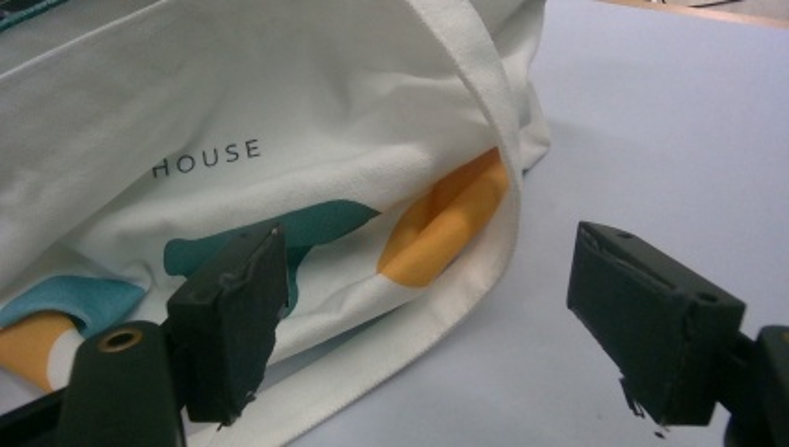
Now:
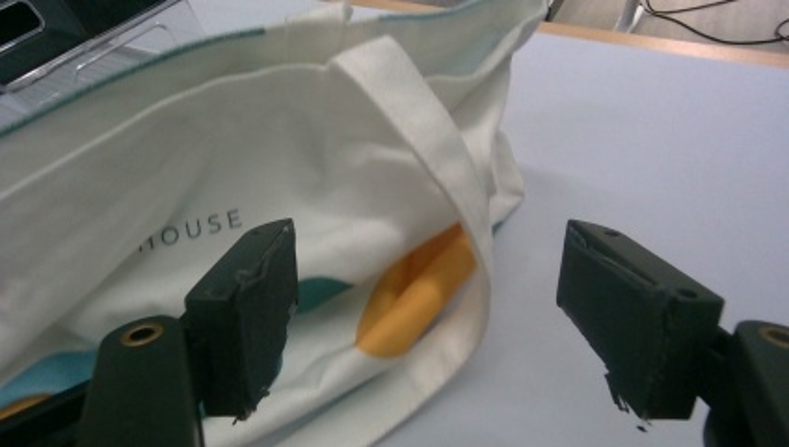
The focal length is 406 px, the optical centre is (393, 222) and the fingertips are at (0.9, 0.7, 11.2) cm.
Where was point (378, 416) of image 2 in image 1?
[401, 345]
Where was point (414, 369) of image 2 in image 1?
[436, 301]
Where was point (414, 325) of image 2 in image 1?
[440, 254]
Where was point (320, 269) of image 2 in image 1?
[345, 192]
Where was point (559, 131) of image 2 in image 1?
[586, 87]
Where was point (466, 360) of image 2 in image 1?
[490, 289]
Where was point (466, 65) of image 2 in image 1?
out of view
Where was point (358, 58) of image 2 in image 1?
out of view
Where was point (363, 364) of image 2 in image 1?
[389, 291]
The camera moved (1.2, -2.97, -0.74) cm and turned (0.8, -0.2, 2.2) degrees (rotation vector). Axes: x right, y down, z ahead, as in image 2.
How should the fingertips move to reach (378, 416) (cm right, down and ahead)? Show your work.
In image 1: (401, 345)
Lens distortion: small
Corrected for the turn = (401, 345) rotated by (-0.8, 0.2, -2.2) degrees = (407, 351)
Shift in y = 351 - 416 = -65 px
Pixels from centre = 351 - 222 = 129 px
Depth = (focal length × move down - pixels from centre × move ahead) / shift = (406 × (-2.97) - 129 × (-0.74)) / (-65) = (-1205.82 - (-95.46)) / (-65) = -1110.36 / (-65) = 17.1 cm
Right of the camera = (x - centre x) × depth / focal length = (378 - 393) × 17.1 / 406 = -0.6 cm
Down from the camera = (y - centre y) × depth / focal length = (416 - 222) × 17.1 / 406 = 8.2 cm
Offset = (right, down, depth) - fingertips = (-0.6, 8.2, 17.1) - (0.9, 0.7, 11.2) = (-1.5, 7.5, 5.9) cm
Would the fingertips close on that exact spot? no
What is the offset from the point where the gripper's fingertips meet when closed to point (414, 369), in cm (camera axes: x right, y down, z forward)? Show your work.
In image 1: (436, 301)
Lens distortion: small
Corrected for the turn = (436, 301) rotated by (-0.8, 0.2, -2.2) degrees = (441, 305)
Shift in y = 305 - 369 = -64 px
Pixels from centre = 305 - 222 = 83 px
Depth = (focal length × move down - pixels from centre × move ahead) / shift = (406 × (-2.97) - 83 × (-0.74)) / (-64) = (-1205.82 - (-61.42)) / (-64) = -1144.4 / (-64) = 17.9 cm
Right of the camera = (x - centre x) × depth / focal length = (414 - 393) × 17.9 / 406 = 0.9 cm
Down from the camera = (y - centre y) × depth / focal length = (369 - 222) × 17.9 / 406 = 6.5 cm
Offset = (right, down, depth) - fingertips = (0.9, 6.5, 17.9) - (0.9, 0.7, 11.2) = (0.0, 5.8, 6.7) cm
Would the fingertips close on that exact spot? no
